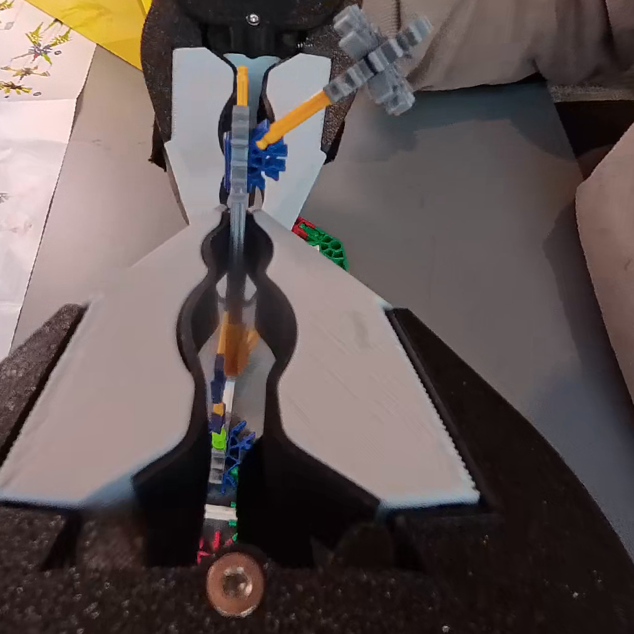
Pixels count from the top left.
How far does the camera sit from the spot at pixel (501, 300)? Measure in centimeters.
31.9
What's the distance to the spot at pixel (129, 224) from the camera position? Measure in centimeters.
31.8
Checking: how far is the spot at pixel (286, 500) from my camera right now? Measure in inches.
3.1
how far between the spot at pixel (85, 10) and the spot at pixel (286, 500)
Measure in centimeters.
45.5
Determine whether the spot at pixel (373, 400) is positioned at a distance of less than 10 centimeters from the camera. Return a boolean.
True
